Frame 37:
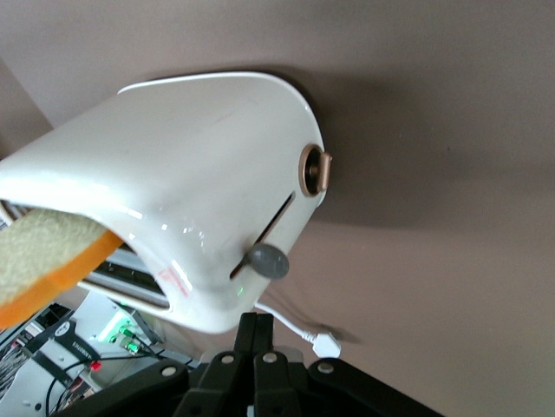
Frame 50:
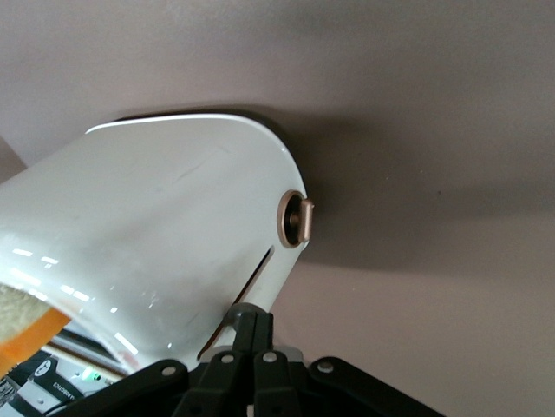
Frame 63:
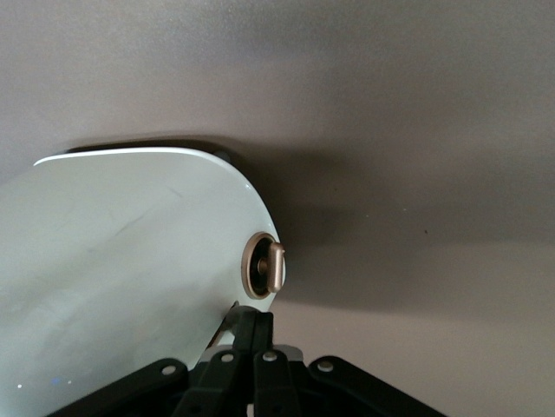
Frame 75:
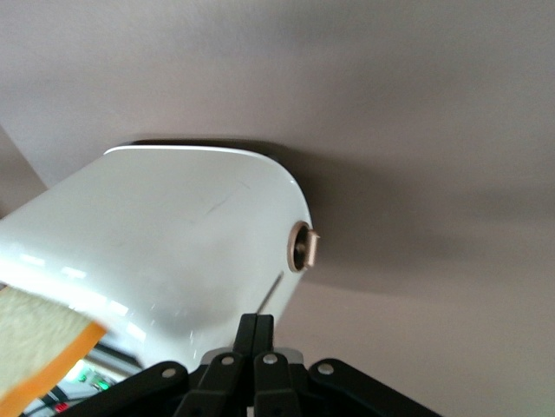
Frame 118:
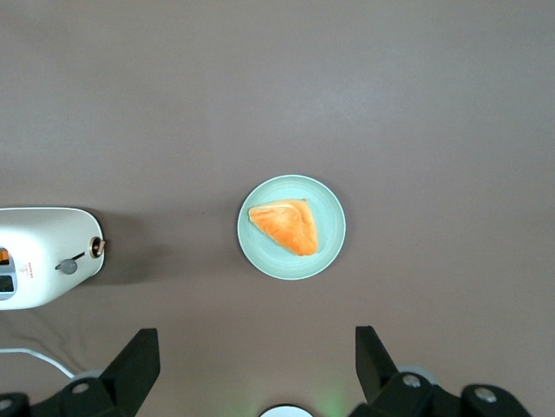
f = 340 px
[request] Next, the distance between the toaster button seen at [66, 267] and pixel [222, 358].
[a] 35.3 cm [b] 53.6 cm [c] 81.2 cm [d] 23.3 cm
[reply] [a] 35.3 cm
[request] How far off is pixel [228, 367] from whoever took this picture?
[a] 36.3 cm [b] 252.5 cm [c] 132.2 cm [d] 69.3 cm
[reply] [d] 69.3 cm
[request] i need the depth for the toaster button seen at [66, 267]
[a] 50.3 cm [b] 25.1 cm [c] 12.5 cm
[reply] [a] 50.3 cm
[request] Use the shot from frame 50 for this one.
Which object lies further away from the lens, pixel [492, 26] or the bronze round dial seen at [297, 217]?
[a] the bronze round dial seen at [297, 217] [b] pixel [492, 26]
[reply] [a] the bronze round dial seen at [297, 217]
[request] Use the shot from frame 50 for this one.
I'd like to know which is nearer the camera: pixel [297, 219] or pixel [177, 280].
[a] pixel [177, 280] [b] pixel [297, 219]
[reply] [a] pixel [177, 280]
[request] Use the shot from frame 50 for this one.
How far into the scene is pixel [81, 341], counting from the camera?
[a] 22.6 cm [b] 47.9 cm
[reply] [a] 22.6 cm
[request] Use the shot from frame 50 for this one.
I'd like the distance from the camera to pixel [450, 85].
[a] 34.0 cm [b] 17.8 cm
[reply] [b] 17.8 cm
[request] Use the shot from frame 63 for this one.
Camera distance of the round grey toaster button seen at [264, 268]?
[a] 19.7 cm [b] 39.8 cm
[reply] [a] 19.7 cm
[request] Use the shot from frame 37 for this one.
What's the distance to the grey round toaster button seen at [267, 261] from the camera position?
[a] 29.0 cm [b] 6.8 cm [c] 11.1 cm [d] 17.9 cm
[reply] [d] 17.9 cm
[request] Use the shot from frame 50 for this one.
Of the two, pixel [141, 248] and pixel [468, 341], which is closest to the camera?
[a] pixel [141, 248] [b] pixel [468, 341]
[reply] [a] pixel [141, 248]
